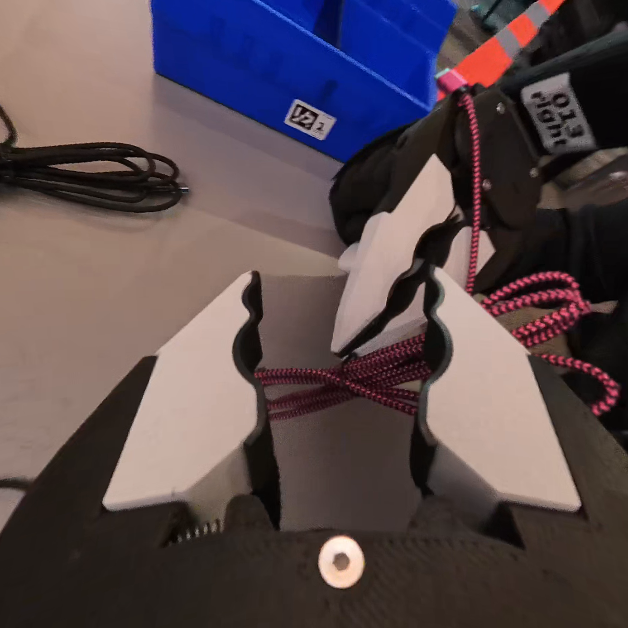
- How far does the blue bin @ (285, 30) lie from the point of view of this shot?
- Approximately 0.263 m.
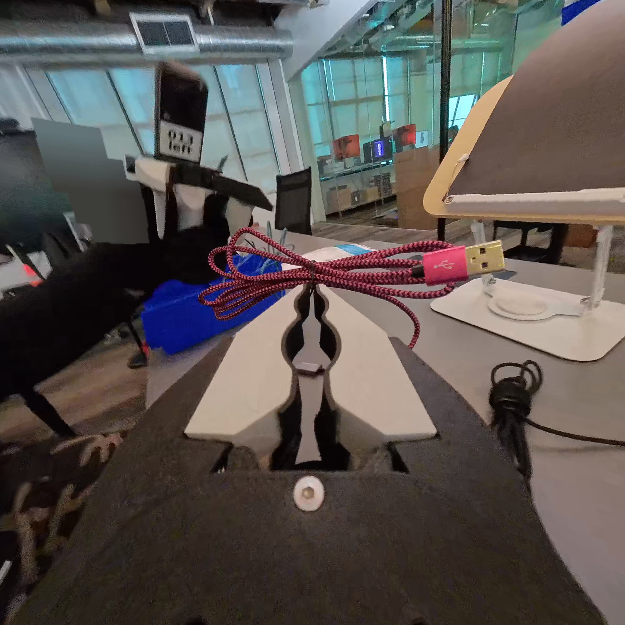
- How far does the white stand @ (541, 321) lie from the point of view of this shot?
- Approximately 0.375 m.
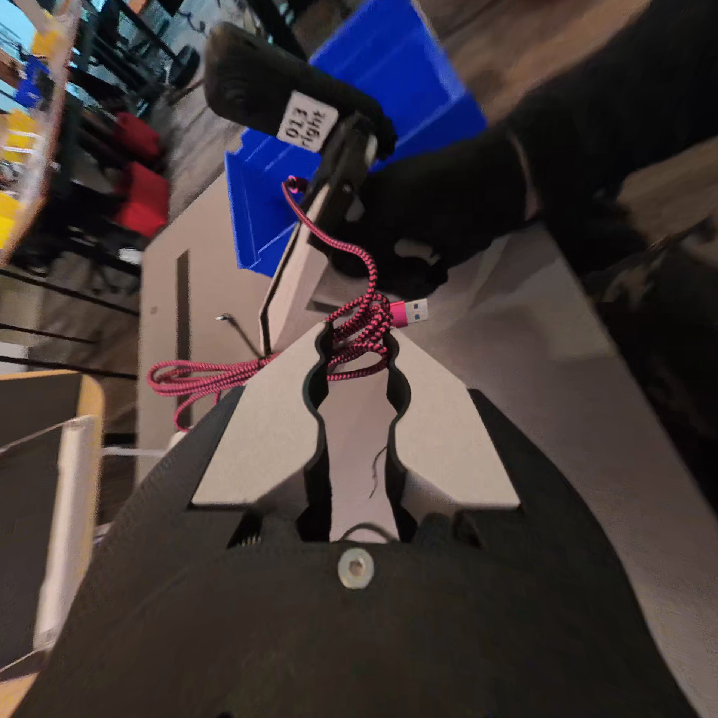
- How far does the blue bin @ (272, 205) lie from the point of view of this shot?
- Approximately 0.468 m.
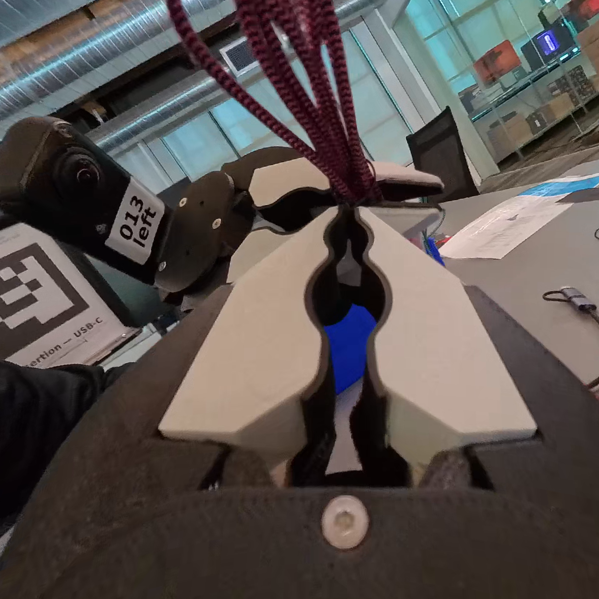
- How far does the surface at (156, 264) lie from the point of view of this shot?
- Approximately 0.237 m.
